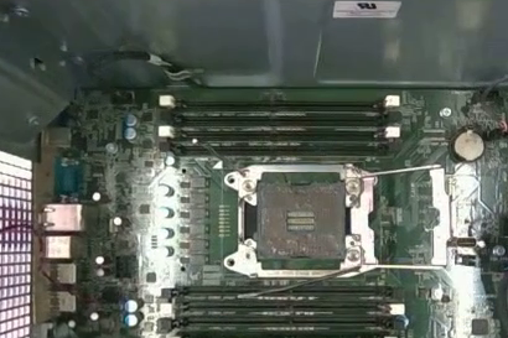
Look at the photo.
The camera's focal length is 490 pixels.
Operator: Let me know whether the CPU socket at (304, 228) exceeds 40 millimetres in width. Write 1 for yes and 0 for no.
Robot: 1
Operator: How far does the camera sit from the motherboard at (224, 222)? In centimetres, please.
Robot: 33.4
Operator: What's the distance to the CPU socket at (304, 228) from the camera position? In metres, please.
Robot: 0.331
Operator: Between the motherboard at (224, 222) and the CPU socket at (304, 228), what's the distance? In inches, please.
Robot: 2.1
